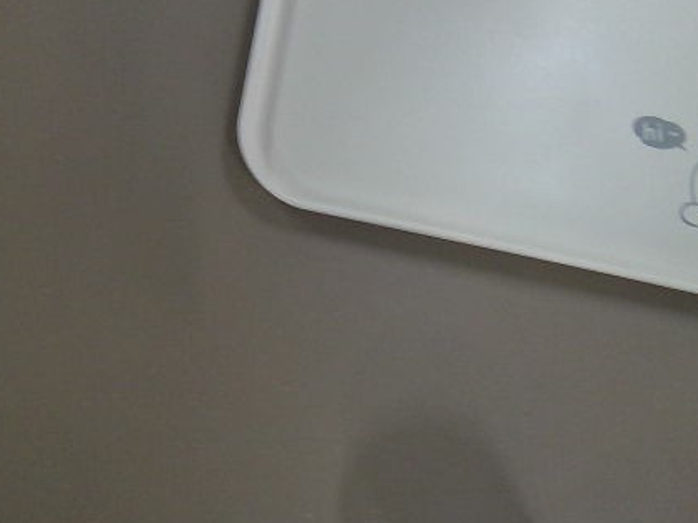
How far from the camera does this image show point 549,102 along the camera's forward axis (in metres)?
0.380

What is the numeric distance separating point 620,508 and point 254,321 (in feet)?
0.616

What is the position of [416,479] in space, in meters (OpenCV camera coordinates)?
(0.030, 0.096, 0.338)

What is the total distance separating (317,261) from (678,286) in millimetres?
172

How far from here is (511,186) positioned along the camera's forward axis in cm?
36.8

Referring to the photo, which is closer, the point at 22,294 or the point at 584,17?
the point at 22,294

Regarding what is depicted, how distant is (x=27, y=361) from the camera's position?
320 mm

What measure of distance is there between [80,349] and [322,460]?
113mm

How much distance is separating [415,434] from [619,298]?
4.69 inches

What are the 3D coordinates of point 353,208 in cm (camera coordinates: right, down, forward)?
(0.2, -2.4, 35.1)

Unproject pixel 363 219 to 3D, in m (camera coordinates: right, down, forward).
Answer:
(0.007, -0.019, 0.346)

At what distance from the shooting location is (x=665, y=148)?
0.386 meters

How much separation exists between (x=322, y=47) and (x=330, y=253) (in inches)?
3.87

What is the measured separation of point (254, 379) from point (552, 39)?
22.2 cm

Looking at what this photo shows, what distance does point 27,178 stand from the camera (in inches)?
13.12

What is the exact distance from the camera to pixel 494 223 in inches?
14.31

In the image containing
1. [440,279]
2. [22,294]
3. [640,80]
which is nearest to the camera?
[22,294]

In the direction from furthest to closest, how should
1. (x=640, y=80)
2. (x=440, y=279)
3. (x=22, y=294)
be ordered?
(x=640, y=80)
(x=440, y=279)
(x=22, y=294)

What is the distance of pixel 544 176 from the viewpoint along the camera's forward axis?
1.221ft

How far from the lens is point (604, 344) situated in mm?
363

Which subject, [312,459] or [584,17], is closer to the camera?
[312,459]

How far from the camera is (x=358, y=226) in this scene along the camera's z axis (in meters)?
0.353
